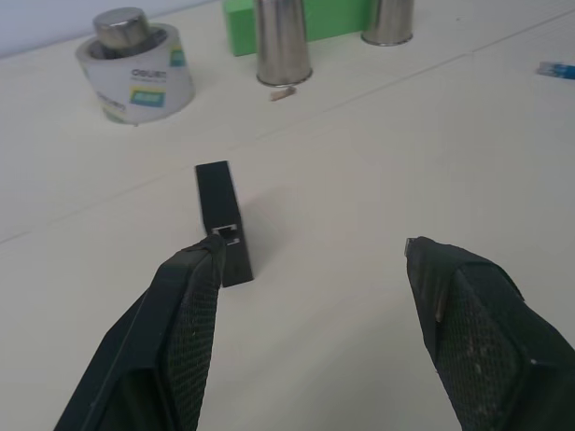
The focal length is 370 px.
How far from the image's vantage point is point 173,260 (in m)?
0.081

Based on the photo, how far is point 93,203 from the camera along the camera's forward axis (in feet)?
0.909

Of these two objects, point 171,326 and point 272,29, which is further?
point 272,29

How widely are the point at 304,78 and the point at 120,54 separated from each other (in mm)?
175

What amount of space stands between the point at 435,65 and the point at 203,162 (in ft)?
0.852

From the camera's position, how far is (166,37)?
33.8 centimetres

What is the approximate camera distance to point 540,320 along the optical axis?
2.44 inches

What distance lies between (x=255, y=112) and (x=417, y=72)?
0.171 meters

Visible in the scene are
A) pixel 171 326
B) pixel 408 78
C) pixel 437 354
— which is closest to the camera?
pixel 171 326

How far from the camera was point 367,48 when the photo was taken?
16.50 inches

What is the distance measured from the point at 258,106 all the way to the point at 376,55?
0.506 ft

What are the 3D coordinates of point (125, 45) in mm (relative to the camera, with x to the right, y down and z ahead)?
(-143, -151, 322)

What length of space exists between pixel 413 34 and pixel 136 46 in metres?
0.311

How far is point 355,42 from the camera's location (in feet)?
1.415

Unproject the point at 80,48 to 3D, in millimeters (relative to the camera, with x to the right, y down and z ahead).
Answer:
(-188, -152, 331)

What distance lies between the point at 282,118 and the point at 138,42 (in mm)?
144

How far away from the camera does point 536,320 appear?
62 mm

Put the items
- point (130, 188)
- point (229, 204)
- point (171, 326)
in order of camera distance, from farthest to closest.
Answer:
point (130, 188), point (229, 204), point (171, 326)

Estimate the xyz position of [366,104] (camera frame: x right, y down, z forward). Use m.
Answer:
(0.072, -0.103, 0.339)

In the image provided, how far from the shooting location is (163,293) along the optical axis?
0.069 metres

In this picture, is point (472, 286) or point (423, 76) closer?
point (472, 286)

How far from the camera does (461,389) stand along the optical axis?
0.072 metres

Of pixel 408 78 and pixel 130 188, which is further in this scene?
pixel 408 78
